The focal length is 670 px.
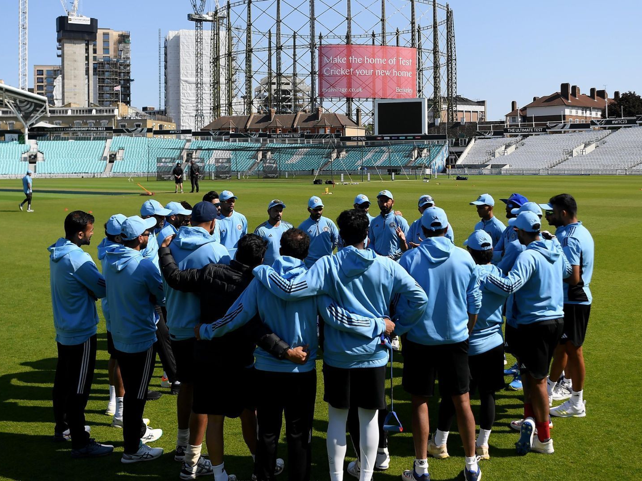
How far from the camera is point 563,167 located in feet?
236

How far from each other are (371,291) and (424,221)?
3.15 ft

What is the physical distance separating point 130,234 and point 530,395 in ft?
12.6

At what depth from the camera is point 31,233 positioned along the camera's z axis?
21.6 metres

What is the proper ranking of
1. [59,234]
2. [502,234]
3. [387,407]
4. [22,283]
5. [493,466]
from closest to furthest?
1. [493,466]
2. [387,407]
3. [502,234]
4. [22,283]
5. [59,234]

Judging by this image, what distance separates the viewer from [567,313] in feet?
22.8

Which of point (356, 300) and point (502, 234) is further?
point (502, 234)

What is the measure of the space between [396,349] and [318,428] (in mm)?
3031

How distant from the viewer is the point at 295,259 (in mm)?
4889

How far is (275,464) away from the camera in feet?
16.9

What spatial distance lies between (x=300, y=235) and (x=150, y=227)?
184cm

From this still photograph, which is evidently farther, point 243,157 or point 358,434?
point 243,157

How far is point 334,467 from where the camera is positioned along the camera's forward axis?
5070mm

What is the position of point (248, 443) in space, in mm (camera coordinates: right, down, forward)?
(-607, 1705, 5590)

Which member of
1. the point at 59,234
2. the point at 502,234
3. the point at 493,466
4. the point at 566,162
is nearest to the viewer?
the point at 493,466

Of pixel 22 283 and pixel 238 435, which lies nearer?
pixel 238 435

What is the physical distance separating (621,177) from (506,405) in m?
59.4

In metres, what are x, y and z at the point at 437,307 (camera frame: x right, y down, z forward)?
(0.94, 0.54, 5.35)

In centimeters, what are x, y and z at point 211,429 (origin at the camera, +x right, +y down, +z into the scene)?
(-87, 151, 534)

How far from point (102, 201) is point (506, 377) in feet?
97.1

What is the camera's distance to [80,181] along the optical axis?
61.9 metres

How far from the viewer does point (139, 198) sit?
35651 millimetres

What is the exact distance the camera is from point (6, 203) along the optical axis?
3354 centimetres
